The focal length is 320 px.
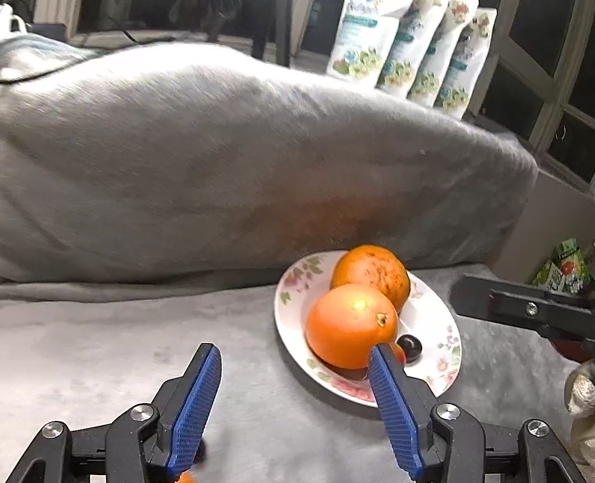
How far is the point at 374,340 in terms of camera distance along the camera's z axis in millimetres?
203

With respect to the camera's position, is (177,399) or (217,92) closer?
(177,399)

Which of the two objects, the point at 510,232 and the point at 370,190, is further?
the point at 510,232

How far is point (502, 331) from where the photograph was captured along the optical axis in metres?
0.336

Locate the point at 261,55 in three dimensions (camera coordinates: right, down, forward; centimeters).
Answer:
(-4.1, -21.9, 33.0)

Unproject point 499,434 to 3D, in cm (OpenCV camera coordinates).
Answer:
(5.6, 5.1, 6.3)

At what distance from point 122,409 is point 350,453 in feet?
0.542

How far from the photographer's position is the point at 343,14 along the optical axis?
1.305 feet

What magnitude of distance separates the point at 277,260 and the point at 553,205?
1.843ft

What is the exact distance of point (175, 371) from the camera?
0.699 feet

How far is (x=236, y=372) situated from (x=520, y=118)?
189.8 centimetres

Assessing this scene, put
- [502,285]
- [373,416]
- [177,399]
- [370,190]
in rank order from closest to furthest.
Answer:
[177,399]
[502,285]
[373,416]
[370,190]

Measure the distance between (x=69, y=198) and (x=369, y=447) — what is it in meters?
0.282

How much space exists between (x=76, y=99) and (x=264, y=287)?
23.4cm

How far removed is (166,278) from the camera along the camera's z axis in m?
0.270

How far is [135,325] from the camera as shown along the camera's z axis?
23.4 cm

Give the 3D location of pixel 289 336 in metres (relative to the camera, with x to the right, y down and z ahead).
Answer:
(-0.006, 0.072, 0.235)

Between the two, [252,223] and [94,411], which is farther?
[252,223]

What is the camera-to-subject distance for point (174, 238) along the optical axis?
237 millimetres

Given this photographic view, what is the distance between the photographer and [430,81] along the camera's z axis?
0.443m

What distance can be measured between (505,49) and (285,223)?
4.983ft

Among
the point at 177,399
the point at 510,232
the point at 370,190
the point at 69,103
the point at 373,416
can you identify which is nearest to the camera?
the point at 177,399

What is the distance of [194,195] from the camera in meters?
0.220
